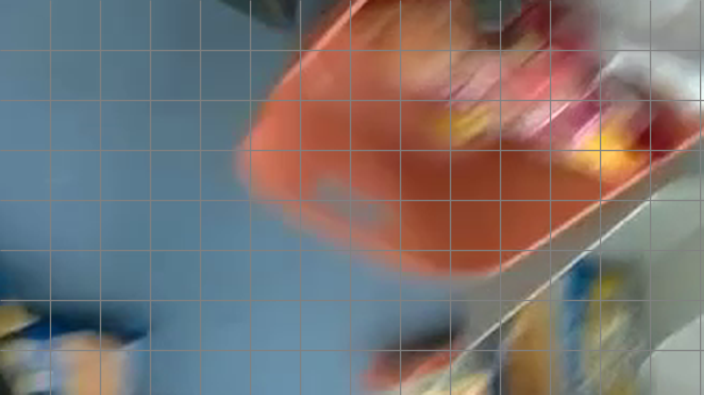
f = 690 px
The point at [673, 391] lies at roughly 2346 mm from the camera.
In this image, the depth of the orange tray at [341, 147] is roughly 354 mm.
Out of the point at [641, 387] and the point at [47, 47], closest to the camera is the point at [47, 47].
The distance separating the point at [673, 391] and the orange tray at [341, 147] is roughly 2394 mm.
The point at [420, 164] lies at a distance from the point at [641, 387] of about 196 mm.
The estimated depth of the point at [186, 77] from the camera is 369 mm.
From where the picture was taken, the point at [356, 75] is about 354 mm away.
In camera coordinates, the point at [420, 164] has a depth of 382 mm.
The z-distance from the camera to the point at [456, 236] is 361 mm.
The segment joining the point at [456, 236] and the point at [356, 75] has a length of 99 mm.
